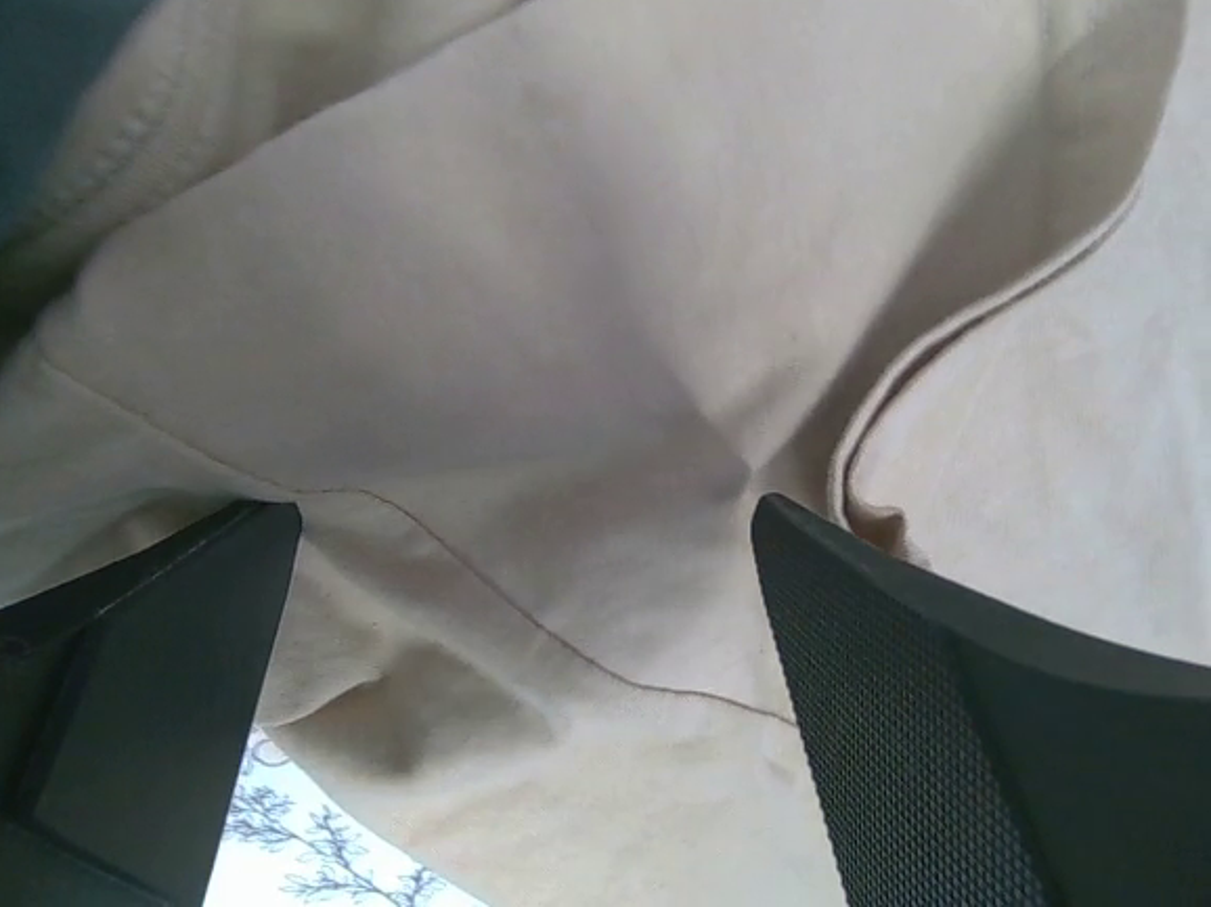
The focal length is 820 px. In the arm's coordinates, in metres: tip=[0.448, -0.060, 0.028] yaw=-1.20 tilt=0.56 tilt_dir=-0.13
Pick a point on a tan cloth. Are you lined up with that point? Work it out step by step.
Tan cloth: pixel (570, 290)
Where the gripper would land: (505, 492)
Error right in the picture ~ 0.012 m
Error up in the picture ~ 0.038 m
Picture right, in the arm's axes = (cos(yaw), sin(yaw)) = (cos(-1.20), sin(-1.20)) = (0.362, -0.932)
Picture up, in the arm's axes = (-sin(yaw), cos(yaw)) = (0.932, 0.362)
Move = error right * picture right + error up * picture up = 0.012 * (0.362, -0.932) + 0.038 * (0.932, 0.362) = (0.040, 0.003) m
Target = tip + move = (0.448, -0.060) + (0.040, 0.003) = (0.488, -0.057) m
Length of the move = sqrt(0.040**2 + 0.003**2) = 0.040 m
Lined up (within 0.02 m)? 0.040 >= 0.02, so no
